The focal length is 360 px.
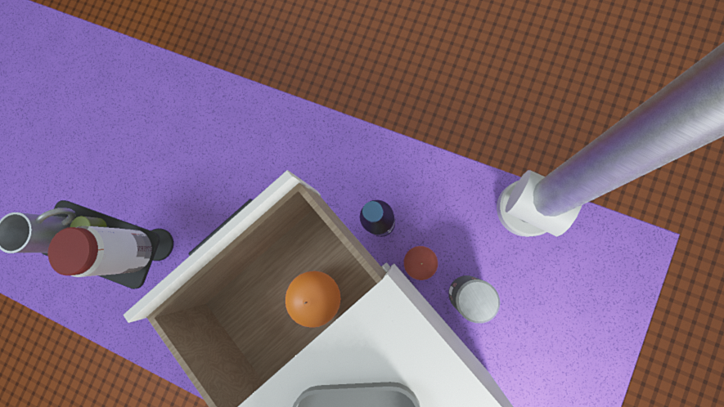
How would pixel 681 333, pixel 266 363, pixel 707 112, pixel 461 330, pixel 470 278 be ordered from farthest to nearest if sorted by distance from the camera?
pixel 681 333, pixel 461 330, pixel 470 278, pixel 266 363, pixel 707 112

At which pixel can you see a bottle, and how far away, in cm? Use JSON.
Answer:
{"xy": [375, 215], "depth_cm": 53.7}

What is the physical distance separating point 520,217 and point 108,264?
67.4 centimetres

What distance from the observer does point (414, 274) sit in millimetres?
693

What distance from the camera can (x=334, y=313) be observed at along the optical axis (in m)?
0.53

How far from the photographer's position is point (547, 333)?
27.69 inches

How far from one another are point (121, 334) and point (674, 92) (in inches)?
40.03

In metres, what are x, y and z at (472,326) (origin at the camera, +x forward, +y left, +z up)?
(0.720, -0.220, -0.245)

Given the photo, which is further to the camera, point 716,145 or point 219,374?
point 716,145

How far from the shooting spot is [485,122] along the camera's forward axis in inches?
61.56

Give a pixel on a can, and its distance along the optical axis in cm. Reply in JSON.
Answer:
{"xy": [474, 298], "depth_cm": 62.1}

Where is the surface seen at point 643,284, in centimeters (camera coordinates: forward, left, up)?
(69.6, -54.1, -15.6)

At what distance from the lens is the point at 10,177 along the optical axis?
34.57 inches

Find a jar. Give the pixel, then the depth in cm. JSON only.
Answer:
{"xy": [98, 251], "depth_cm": 52.3}

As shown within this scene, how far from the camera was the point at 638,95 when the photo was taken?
1509 mm

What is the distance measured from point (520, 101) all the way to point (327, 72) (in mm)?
867

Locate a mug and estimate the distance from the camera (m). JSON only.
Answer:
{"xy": [39, 230], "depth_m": 0.587}

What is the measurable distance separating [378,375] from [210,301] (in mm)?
339

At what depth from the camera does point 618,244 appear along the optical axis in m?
0.71

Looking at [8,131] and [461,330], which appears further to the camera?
[8,131]

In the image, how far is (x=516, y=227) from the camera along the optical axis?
0.70m
